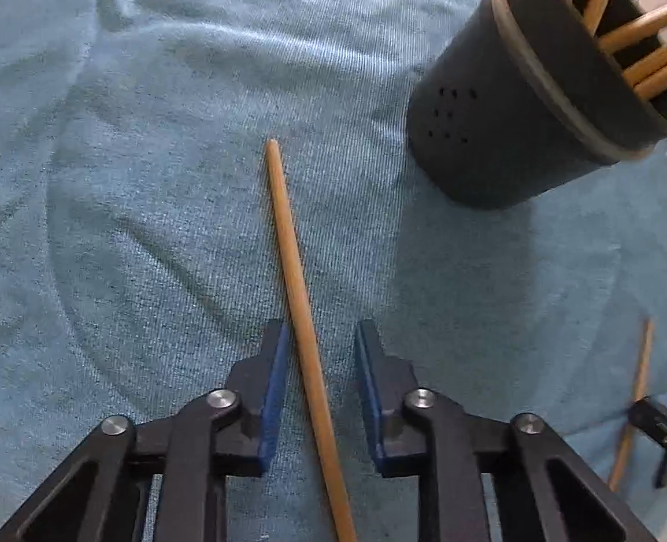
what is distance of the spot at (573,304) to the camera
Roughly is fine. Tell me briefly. The z-distance from the camera to the spot at (573,304) is 0.16m.
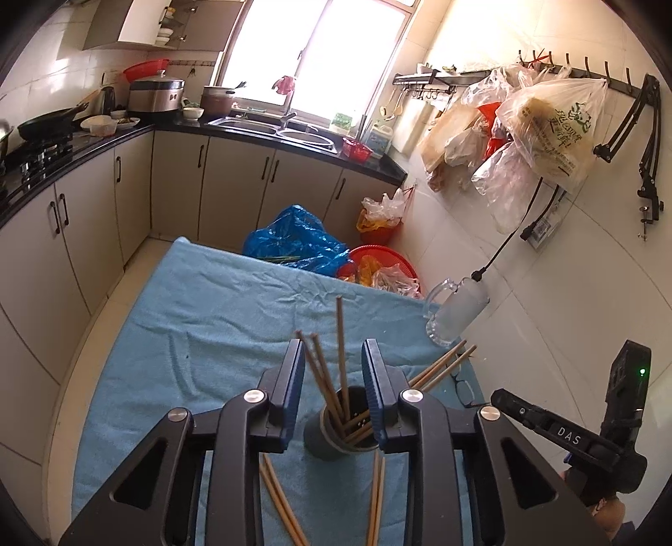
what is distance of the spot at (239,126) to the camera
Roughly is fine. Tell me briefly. The z-distance from the camera to the spot at (239,126) is 1.22m.
